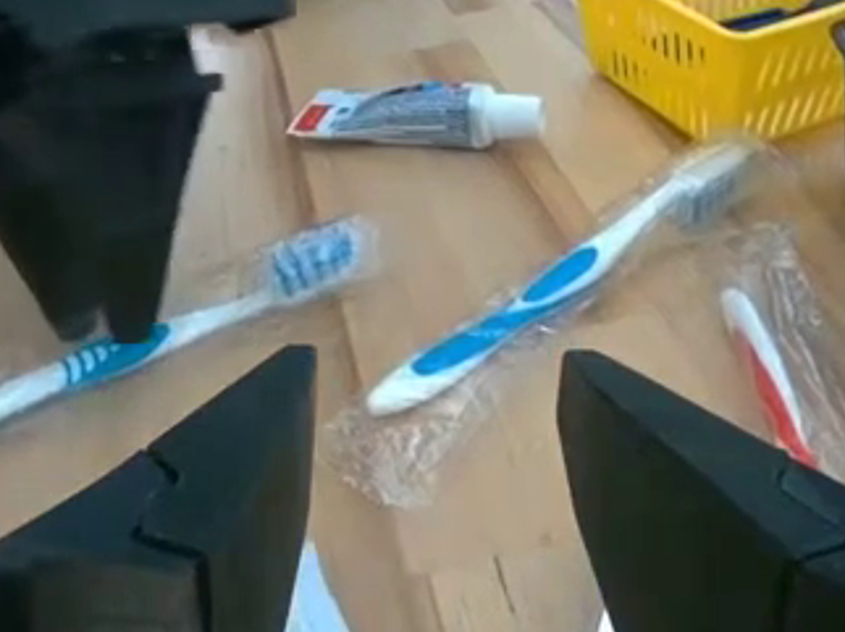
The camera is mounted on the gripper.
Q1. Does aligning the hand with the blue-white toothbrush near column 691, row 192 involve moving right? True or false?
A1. True.

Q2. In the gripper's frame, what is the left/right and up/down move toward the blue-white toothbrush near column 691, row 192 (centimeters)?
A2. Right by 9.3 centimeters, down by 3.0 centimeters.

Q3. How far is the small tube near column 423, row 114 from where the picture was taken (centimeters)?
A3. 33.5 centimeters.

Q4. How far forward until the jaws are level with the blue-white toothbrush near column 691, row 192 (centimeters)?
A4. 17.0 centimeters.

